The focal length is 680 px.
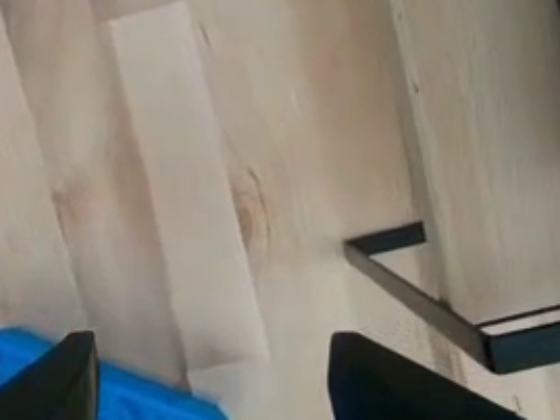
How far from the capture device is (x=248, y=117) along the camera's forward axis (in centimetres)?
35.1

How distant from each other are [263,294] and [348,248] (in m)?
0.050

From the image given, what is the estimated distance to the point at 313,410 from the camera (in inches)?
14.58

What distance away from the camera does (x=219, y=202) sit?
13.91 inches

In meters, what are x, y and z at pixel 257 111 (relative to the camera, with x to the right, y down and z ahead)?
(-0.013, -0.050, 0.352)

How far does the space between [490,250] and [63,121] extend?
22.0cm

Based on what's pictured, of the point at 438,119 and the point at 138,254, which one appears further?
the point at 138,254

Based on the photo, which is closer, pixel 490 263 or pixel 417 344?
pixel 490 263

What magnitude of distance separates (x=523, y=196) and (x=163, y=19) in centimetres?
20.2

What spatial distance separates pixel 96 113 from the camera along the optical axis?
341 millimetres

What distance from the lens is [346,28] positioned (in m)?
0.354

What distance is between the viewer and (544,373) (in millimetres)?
385

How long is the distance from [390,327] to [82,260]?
6.59 inches

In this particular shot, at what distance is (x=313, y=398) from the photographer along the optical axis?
37.0cm

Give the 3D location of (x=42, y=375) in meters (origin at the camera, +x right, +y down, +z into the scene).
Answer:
(-0.030, 0.021, 0.082)

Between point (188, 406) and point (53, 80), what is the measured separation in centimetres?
17.8

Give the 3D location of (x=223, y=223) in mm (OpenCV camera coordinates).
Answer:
(-31, 7, 355)

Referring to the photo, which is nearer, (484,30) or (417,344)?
(484,30)

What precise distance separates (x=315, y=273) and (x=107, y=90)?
0.145 m

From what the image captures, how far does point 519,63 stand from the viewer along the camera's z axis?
0.214 m

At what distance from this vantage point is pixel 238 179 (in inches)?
13.92
